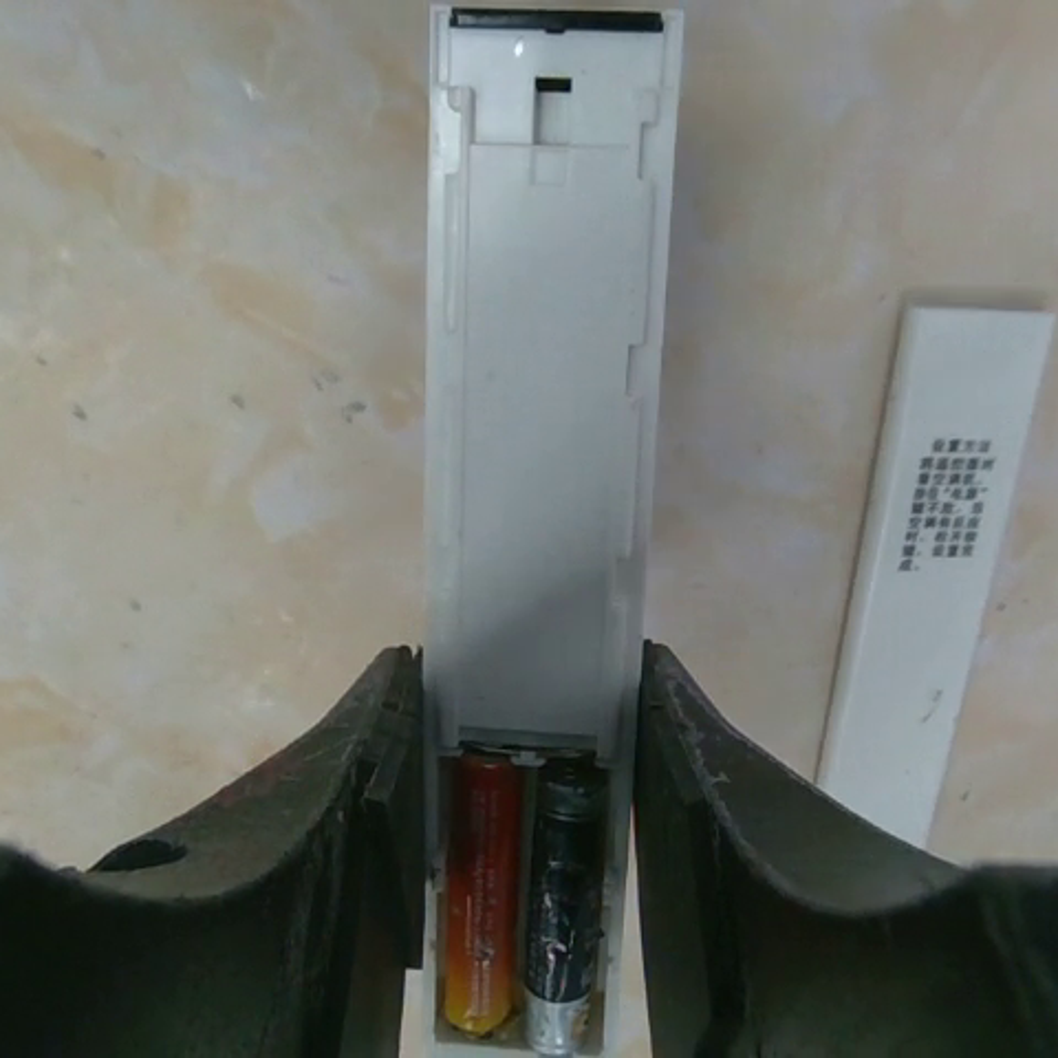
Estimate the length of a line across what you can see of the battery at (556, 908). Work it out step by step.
Physical size ≈ 1.0 cm
Edge pixels: (528, 907), (600, 911)
Apparent size = √((600 - 528)² + (911 - 907)²) = 72 px
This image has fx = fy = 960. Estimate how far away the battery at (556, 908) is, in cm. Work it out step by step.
Distance = focal length × physical size / apparent size = 960 × 1.0 / 72 = 13.3 cm
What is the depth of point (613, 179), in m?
0.112
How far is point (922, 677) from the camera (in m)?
0.203
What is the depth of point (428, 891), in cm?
13.5
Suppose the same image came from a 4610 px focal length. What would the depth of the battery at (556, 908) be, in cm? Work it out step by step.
Distance = focal length × physical size / apparent size = 4610 × 1.0 / 72 = 64.0 cm
